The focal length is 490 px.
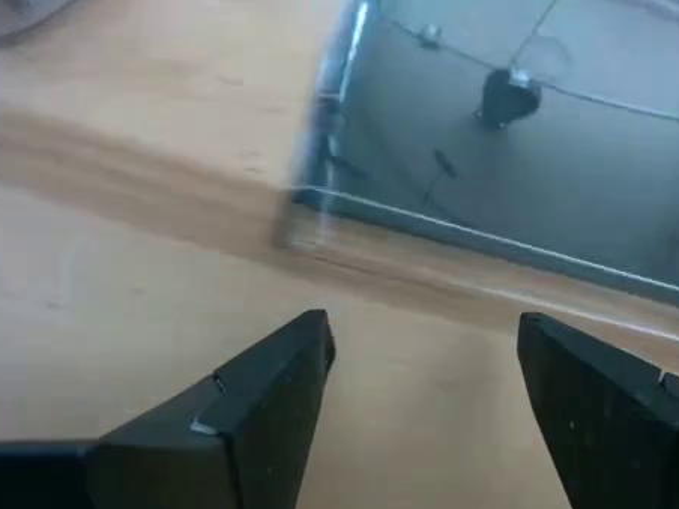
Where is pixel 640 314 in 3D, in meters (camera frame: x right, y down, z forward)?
(0.081, 0.016, 0.124)

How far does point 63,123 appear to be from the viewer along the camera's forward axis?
0.108m

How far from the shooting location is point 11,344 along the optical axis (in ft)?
0.288

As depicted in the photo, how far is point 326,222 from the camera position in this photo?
0.366 feet

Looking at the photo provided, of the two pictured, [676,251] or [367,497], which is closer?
[367,497]

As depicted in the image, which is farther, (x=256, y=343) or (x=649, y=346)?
(x=649, y=346)

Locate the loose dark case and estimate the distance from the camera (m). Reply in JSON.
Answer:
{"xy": [523, 168], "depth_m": 0.132}

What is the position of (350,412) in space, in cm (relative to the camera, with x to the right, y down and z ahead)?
(0.2, 3.2, 9.9)

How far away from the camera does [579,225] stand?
13.0cm

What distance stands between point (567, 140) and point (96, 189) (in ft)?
0.399

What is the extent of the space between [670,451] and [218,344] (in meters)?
0.074

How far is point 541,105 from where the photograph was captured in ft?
0.456

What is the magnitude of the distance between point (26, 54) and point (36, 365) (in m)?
0.067

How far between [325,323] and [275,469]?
1.49 inches

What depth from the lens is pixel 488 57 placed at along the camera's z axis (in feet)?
0.458

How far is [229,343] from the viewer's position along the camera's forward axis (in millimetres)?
94

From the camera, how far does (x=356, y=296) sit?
0.356 feet

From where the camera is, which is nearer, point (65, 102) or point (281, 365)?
point (281, 365)
